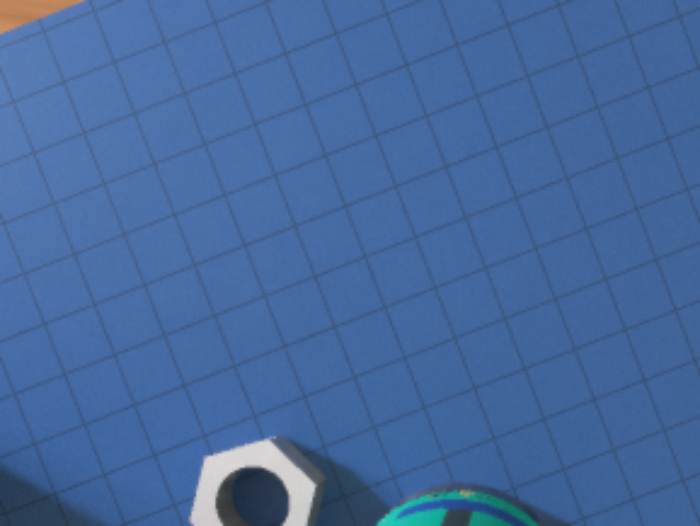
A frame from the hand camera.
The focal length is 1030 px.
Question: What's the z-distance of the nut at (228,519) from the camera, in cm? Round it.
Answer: Roughly 24 centimetres.

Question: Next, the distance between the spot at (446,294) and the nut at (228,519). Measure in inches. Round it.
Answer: Approximately 3 inches.

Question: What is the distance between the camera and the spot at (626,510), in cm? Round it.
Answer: About 23 centimetres from the camera.

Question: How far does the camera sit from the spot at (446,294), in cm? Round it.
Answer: It's roughly 24 centimetres from the lens.

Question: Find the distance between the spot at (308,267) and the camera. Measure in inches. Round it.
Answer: Depth: 10 inches.

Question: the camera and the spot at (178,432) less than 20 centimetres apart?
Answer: No.

